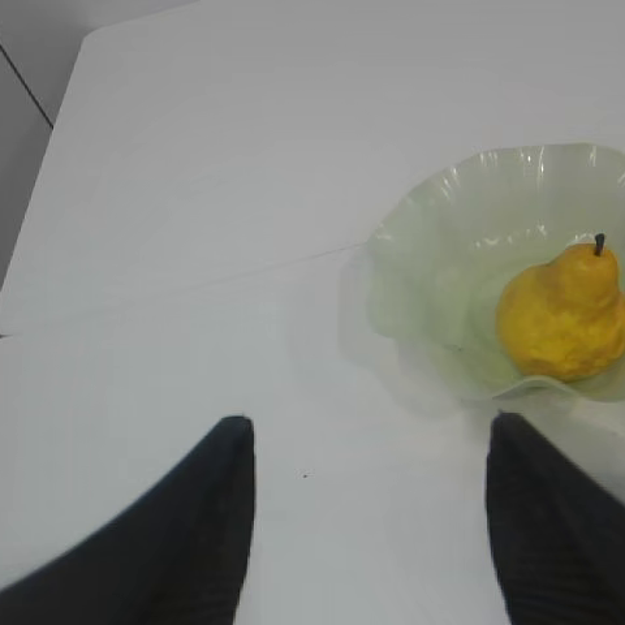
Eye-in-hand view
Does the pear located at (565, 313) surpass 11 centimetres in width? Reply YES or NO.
NO
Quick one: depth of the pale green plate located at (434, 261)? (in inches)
17.8 inches
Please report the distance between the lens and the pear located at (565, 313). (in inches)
13.5 inches
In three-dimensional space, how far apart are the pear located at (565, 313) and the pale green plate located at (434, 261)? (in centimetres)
12.7 centimetres
